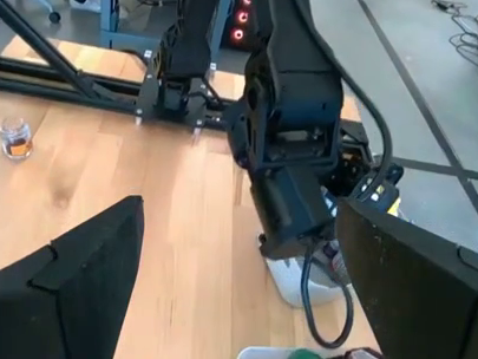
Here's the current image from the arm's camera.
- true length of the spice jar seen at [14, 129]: 0.062 m
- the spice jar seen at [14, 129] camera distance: 0.551 m
